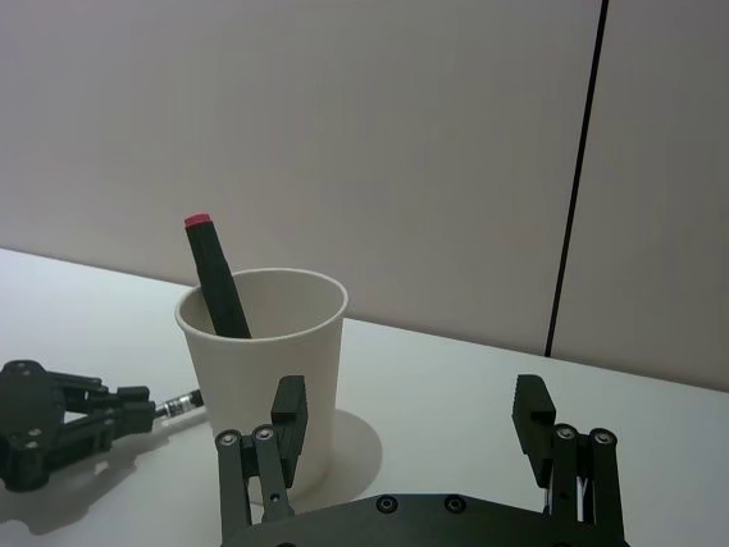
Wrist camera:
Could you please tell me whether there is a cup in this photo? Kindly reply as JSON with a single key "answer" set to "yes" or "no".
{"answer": "yes"}
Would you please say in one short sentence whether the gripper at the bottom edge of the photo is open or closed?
The gripper is open.
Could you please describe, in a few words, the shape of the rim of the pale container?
Round, like a circle
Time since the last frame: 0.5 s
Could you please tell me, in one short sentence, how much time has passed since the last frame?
It has been 0.5 s since the last frame.
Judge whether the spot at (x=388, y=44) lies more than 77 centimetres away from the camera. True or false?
False.
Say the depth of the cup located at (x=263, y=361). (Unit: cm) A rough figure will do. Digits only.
23
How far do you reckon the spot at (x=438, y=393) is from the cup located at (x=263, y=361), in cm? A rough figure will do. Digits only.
19
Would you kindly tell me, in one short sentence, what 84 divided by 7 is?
84 divided by 7 is 12.
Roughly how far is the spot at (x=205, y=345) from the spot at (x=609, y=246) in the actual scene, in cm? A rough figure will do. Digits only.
30
